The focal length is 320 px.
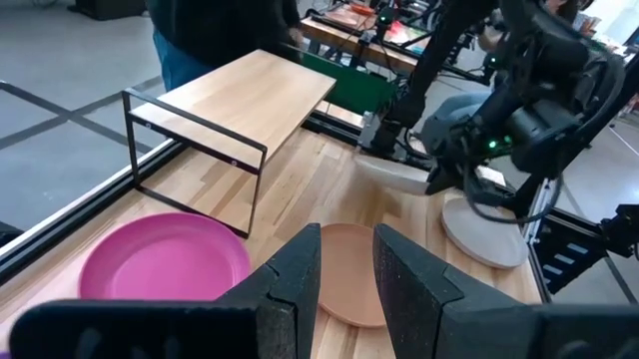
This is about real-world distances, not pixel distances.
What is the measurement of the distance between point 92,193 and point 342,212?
16.01 inches

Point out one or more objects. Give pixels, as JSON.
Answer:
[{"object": "plate", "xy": [393, 172]}]

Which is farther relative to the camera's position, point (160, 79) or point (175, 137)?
point (160, 79)

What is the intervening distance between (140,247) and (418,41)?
1815 mm

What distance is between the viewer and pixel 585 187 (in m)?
2.852

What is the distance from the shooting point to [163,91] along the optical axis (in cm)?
233.3

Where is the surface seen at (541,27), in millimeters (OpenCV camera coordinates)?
(259, -183, 377)

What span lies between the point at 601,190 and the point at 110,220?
371.3 centimetres

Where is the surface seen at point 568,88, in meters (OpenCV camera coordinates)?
(0.298, -0.114, 0.386)

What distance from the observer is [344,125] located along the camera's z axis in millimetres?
859

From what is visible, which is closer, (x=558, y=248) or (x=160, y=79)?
(x=558, y=248)

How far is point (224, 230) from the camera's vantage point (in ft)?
1.563

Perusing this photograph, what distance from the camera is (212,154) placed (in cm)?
42.1

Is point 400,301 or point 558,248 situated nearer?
point 400,301

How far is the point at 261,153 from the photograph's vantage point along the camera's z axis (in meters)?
0.438

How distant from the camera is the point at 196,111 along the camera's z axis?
47.3 cm

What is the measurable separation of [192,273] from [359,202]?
34.4 centimetres

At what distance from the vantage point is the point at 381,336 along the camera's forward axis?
443 mm
